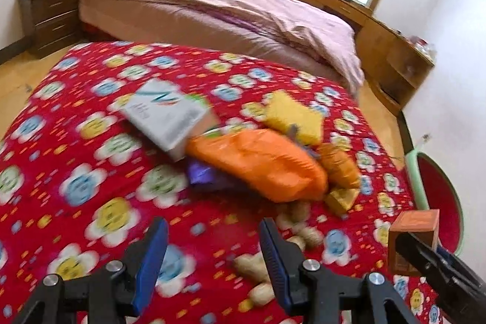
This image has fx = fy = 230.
Sorting the purple wrapper near (204, 174) and the yellow wrapper near (293, 115) by pixel row counted from the top, smallest first, which ends up first in the list: the yellow wrapper near (293, 115) or the purple wrapper near (204, 174)?
The yellow wrapper

If you covered the right half of this photo with your hand, would most of the white box near (166, 115) still be visible?
Yes

